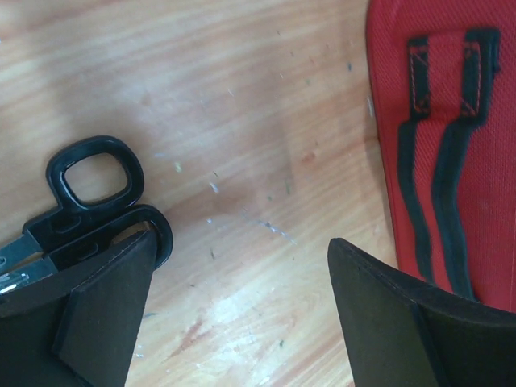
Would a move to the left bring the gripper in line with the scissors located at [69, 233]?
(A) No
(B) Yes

B

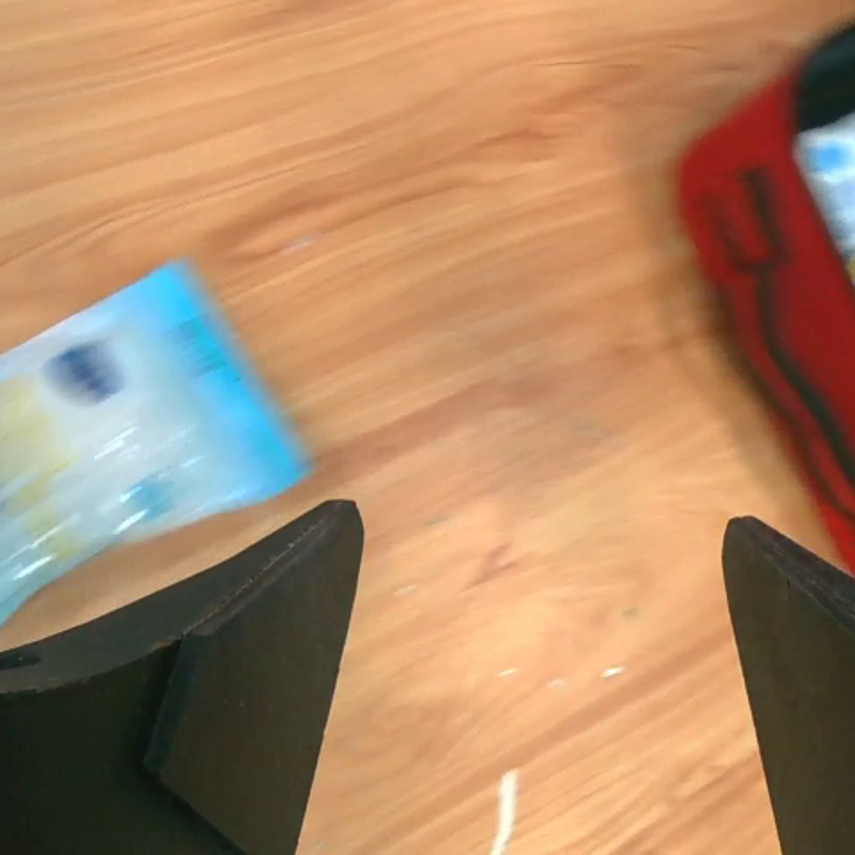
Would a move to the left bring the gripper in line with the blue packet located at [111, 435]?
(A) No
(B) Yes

B

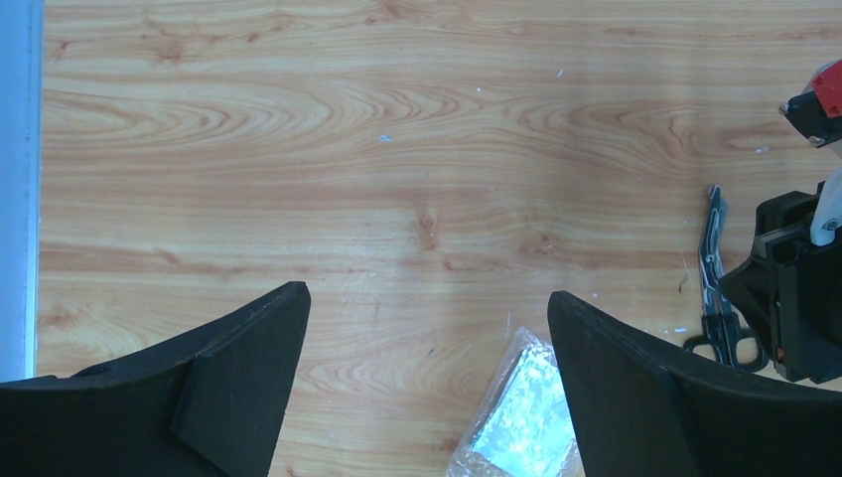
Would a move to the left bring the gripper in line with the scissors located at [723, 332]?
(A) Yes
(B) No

B

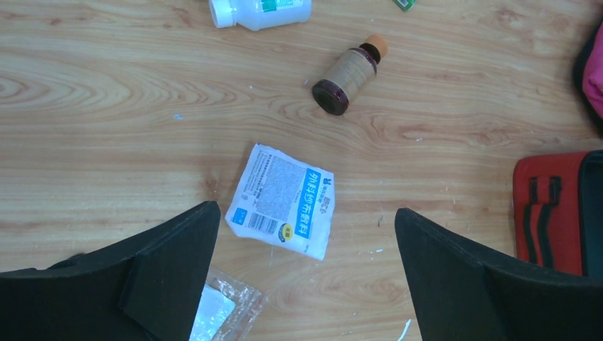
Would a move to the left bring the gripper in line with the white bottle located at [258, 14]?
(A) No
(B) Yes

B

